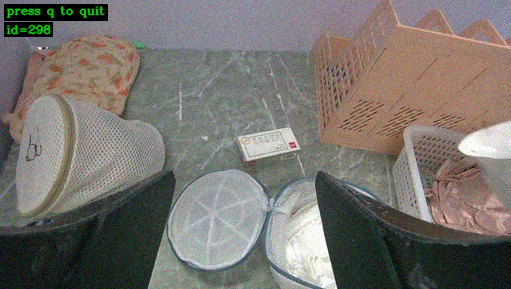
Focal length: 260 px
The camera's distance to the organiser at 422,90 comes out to 41 cm.
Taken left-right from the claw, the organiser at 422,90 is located 27 cm to the right.
